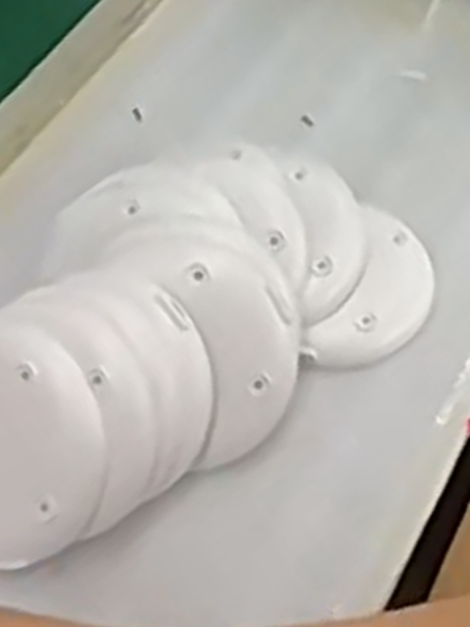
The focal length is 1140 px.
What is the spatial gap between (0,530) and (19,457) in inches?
1.49

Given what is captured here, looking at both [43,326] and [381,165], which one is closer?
[43,326]

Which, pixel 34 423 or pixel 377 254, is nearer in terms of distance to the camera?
pixel 34 423

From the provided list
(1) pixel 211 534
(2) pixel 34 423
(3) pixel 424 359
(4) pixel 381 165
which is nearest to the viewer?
(2) pixel 34 423

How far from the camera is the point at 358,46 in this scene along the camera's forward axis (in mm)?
750

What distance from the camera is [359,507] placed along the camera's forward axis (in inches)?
21.86

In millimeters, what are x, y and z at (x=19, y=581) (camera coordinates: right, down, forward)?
(-98, 122, 520)

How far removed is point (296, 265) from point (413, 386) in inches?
3.42

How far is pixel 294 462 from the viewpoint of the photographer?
1.828ft

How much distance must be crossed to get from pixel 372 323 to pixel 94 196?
15.9cm

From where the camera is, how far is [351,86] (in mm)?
722

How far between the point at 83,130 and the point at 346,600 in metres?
0.32

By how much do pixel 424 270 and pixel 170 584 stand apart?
0.720 ft

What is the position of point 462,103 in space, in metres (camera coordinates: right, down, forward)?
(0.141, -0.130, 0.713)

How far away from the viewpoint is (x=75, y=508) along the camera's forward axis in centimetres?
49.8

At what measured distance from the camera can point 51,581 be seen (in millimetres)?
522

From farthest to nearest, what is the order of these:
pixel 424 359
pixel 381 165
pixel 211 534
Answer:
pixel 381 165 → pixel 424 359 → pixel 211 534

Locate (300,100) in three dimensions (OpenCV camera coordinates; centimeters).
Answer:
(4.1, -13.2, 71.3)

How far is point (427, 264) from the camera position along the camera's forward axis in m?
0.63

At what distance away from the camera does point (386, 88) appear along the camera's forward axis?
723mm

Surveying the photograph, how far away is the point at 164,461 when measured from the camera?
0.51 m

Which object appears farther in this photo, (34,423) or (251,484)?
(251,484)

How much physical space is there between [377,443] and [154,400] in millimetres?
124
